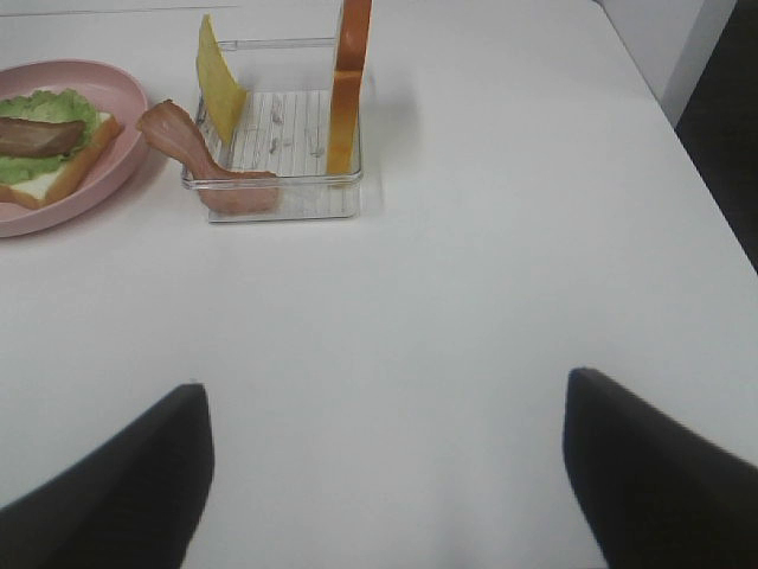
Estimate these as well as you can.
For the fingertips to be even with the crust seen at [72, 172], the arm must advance 14.7in.
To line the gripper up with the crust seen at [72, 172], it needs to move 9.3in to the left.
